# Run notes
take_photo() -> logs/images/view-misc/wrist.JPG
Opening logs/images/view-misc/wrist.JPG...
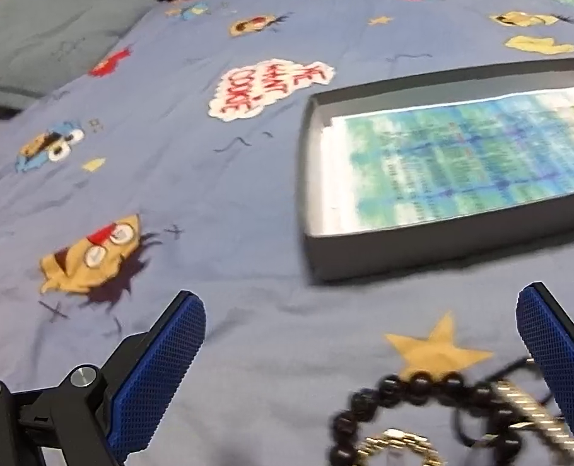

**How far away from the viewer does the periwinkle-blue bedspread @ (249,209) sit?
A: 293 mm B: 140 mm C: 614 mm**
A

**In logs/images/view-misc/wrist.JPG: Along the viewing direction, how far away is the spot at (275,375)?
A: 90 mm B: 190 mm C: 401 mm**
B

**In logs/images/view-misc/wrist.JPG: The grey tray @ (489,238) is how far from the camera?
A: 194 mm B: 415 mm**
A

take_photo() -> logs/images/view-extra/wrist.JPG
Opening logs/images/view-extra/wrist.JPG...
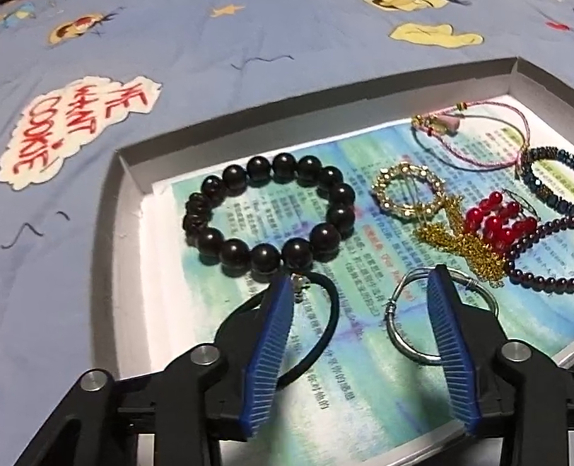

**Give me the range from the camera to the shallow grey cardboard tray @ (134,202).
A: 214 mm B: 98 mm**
A

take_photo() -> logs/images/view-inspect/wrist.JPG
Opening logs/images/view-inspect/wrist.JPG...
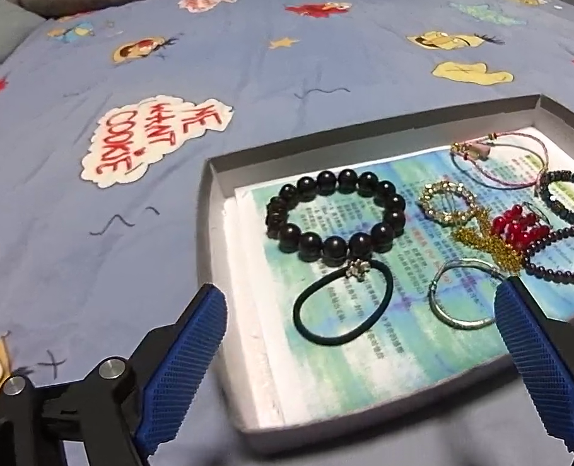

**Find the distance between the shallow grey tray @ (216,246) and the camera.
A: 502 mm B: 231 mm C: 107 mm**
B

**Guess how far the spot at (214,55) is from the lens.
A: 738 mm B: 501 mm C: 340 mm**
B

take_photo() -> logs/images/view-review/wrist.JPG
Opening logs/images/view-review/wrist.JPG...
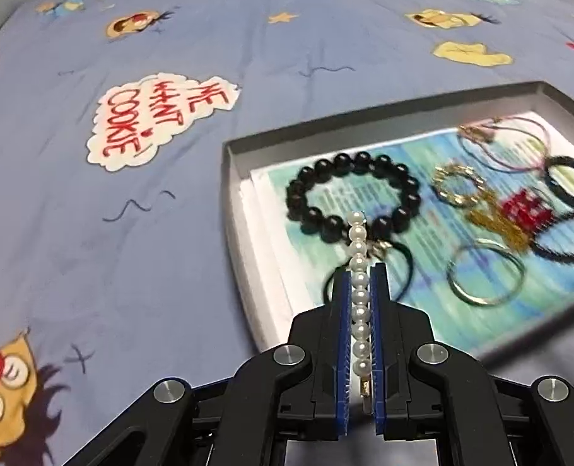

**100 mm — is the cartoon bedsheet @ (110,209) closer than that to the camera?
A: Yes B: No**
B

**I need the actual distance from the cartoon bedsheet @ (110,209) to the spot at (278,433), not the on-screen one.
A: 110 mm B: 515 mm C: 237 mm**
C

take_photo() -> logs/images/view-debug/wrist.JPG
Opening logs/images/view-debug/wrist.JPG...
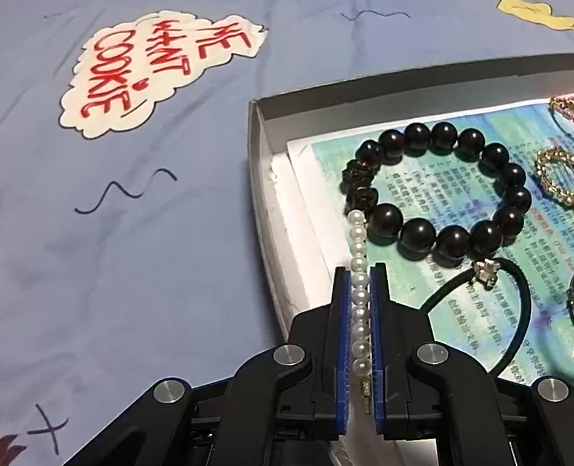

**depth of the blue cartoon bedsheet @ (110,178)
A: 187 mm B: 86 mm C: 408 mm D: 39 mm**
A

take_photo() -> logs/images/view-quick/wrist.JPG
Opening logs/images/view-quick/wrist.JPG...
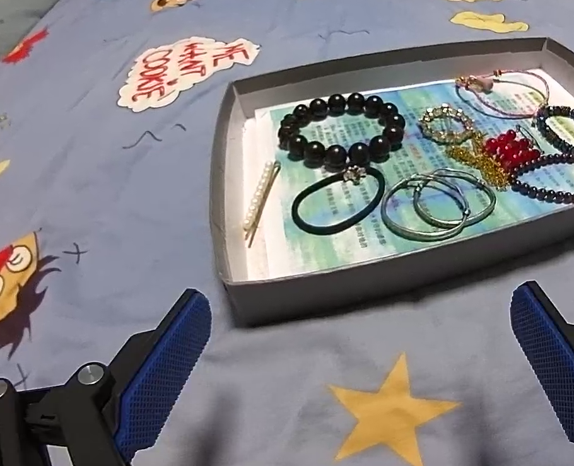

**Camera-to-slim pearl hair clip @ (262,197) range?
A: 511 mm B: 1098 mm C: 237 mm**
C

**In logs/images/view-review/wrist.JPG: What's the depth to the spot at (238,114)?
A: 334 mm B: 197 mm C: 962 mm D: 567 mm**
A

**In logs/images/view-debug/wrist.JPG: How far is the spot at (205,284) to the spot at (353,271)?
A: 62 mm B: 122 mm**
A

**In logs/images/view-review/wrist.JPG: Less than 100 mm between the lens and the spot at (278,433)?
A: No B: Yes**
B

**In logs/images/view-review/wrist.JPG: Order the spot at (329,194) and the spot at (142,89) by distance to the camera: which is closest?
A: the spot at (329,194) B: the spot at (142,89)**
A

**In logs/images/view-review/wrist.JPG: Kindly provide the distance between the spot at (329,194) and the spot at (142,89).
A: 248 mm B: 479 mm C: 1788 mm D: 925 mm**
A

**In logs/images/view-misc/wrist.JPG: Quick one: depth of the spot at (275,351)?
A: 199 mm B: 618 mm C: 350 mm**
A

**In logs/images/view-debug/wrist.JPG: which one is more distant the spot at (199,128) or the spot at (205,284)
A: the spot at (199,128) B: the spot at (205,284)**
A

